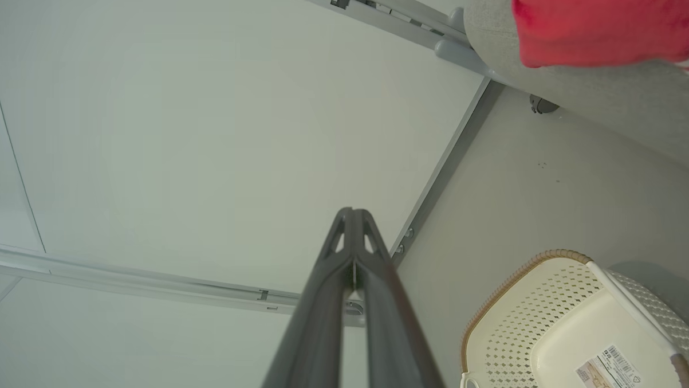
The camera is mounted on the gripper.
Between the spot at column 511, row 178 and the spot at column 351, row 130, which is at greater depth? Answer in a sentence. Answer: Given the spot at column 511, row 178 and the spot at column 351, row 130, the farther one from the lens is the spot at column 351, row 130.
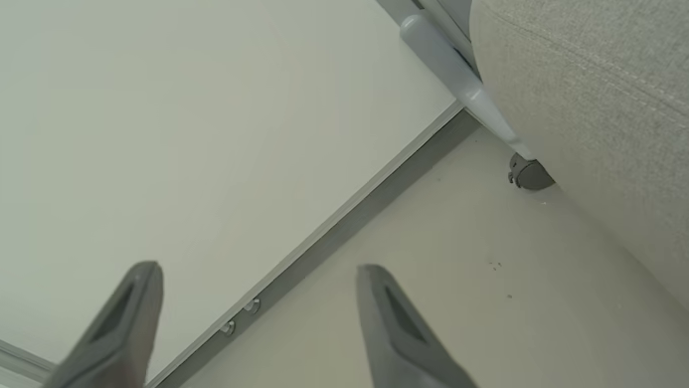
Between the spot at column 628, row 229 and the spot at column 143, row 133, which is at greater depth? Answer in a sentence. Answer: Given the spot at column 628, row 229 and the spot at column 143, row 133, the farther one from the lens is the spot at column 143, row 133.
